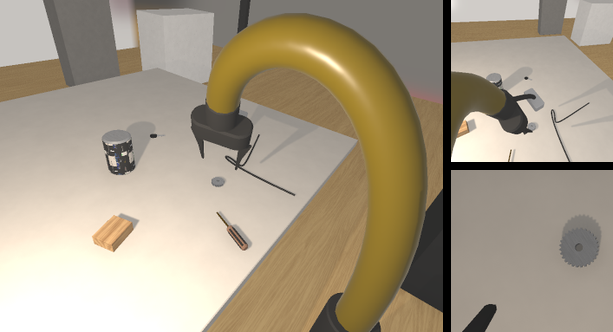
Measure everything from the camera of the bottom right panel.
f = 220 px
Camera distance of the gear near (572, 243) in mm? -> about 199 millimetres
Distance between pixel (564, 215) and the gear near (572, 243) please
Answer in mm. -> about 31 millimetres
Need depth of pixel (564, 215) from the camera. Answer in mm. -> about 211 millimetres
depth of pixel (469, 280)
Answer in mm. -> about 239 millimetres
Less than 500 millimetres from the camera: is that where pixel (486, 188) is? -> yes
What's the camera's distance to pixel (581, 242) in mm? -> about 196 millimetres
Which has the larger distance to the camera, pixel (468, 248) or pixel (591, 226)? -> pixel (468, 248)
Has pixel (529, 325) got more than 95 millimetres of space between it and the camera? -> yes
